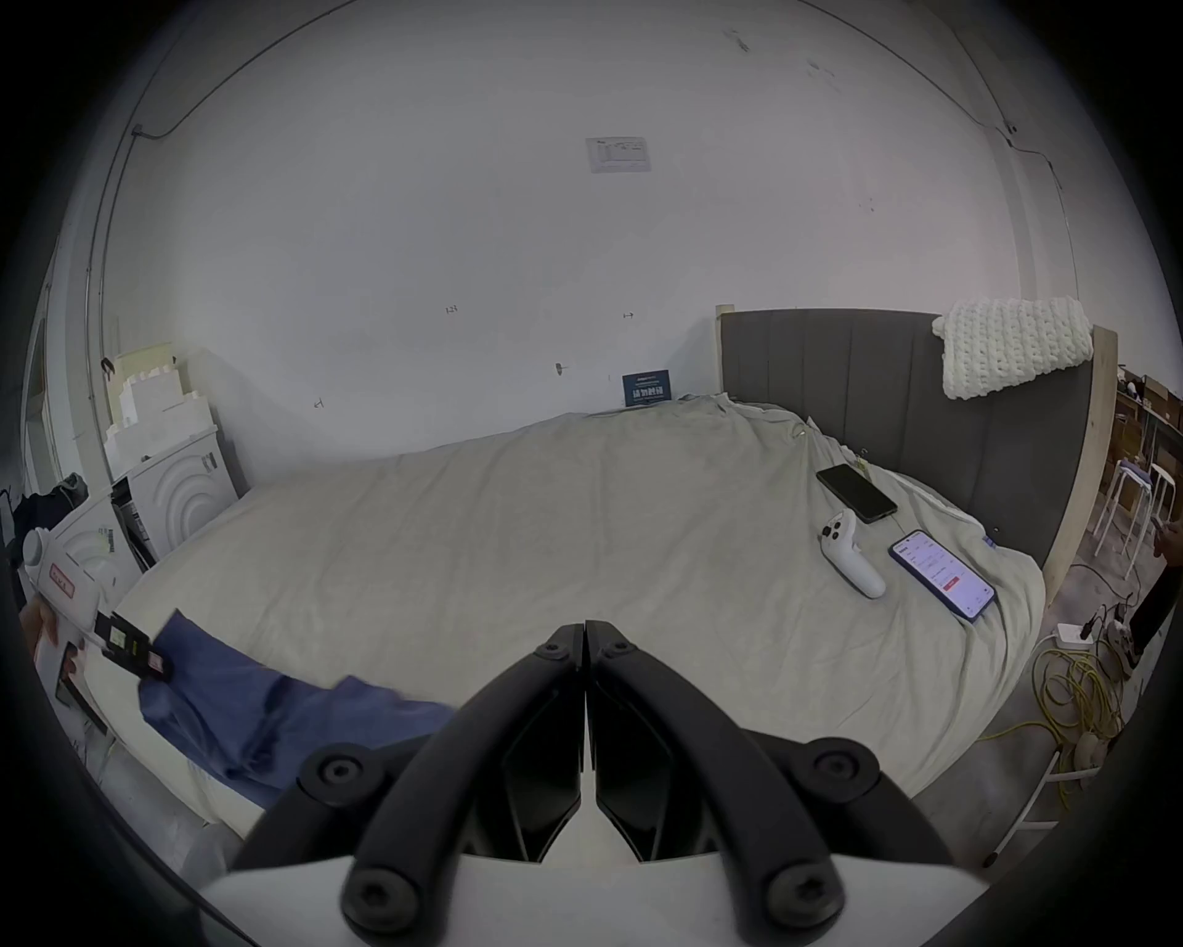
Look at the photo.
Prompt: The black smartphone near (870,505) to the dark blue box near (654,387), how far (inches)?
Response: 36.7

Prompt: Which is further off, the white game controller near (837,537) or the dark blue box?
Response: dark blue box

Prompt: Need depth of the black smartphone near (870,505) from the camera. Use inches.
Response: 17.0

